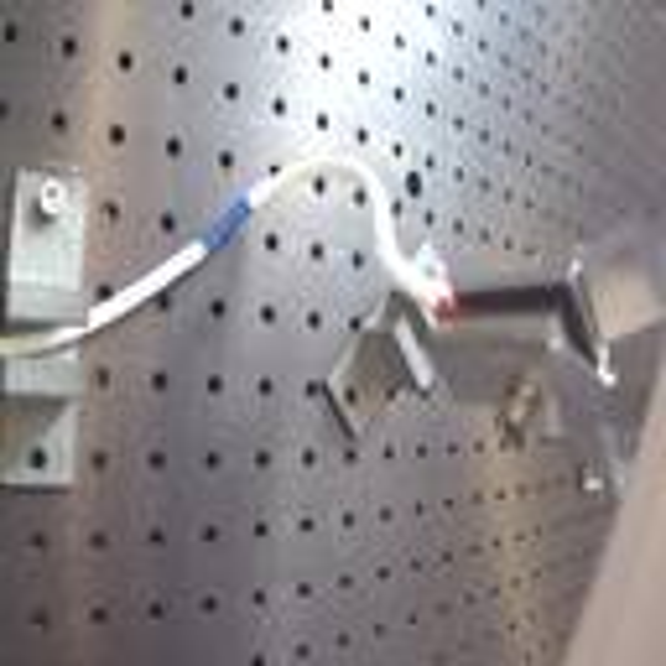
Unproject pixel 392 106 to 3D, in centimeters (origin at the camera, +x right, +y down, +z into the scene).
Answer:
(3.1, -9.7, 29.6)

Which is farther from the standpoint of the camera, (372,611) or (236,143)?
(372,611)

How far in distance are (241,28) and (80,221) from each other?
0.11m

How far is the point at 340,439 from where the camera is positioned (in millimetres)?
275

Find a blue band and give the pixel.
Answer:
[236,221]

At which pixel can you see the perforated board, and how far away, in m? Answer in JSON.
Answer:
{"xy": [236, 522], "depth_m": 0.241}

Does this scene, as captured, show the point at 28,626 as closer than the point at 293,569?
Yes

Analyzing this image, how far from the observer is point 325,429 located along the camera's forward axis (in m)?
0.27

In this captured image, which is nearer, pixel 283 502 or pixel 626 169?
pixel 283 502

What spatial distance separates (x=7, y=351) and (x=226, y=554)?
11.7 centimetres

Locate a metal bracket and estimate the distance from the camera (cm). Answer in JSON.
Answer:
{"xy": [392, 366], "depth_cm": 27.3}

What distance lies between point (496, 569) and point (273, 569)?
174mm

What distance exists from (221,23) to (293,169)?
6.7cm

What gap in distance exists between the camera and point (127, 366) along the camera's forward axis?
21.3 cm

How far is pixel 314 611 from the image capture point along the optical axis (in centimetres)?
26.6

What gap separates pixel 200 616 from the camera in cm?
23.0

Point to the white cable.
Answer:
(319, 169)

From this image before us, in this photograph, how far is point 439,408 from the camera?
31.7 cm

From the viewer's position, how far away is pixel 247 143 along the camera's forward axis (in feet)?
0.80

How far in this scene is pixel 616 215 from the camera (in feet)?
1.49

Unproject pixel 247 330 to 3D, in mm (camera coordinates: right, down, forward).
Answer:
(-41, -2, 245)
